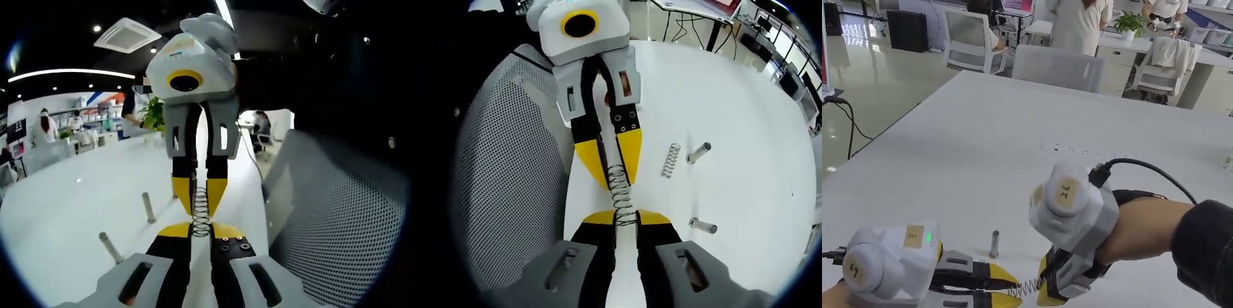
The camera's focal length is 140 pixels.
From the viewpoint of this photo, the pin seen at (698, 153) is 16 cm away.
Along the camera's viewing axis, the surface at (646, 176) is 19 cm out.
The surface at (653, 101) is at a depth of 24 cm.
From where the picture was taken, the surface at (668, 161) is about 20 cm away.
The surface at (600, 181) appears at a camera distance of 11 cm.
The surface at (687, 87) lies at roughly 25 cm from the camera.
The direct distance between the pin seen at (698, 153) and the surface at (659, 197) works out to 8 cm.
